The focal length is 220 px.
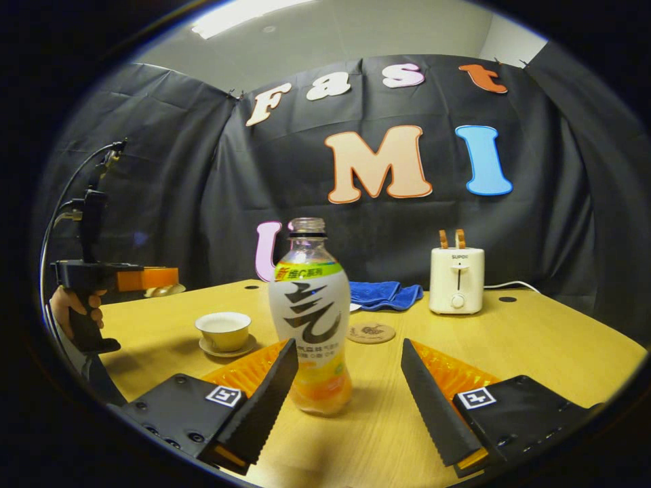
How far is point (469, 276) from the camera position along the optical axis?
1.312 feet

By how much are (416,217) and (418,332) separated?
47.5 centimetres

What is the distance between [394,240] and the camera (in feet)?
2.43

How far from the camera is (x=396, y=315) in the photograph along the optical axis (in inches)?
18.23

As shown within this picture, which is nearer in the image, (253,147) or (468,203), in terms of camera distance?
(468,203)

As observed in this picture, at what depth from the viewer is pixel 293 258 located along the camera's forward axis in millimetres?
153

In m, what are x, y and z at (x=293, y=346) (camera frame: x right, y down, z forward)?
(-0.025, 0.082, 0.137)

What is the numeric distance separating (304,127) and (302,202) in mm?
407

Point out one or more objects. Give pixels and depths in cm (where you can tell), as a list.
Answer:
- round coaster (371, 331): 37.1 cm
- water bottle (309, 318)
- uncovered teacup (224, 329)

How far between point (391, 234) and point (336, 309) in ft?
2.11

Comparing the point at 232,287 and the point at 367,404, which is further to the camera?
the point at 232,287

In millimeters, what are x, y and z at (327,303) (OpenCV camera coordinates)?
(1, 46, 141)

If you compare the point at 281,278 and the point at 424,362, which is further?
the point at 281,278

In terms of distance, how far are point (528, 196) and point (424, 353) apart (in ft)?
2.60

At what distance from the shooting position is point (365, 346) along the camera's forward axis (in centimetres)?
32.0

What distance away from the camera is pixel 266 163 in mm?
991

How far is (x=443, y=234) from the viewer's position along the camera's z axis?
1.703 ft

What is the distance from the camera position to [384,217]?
74.1 cm
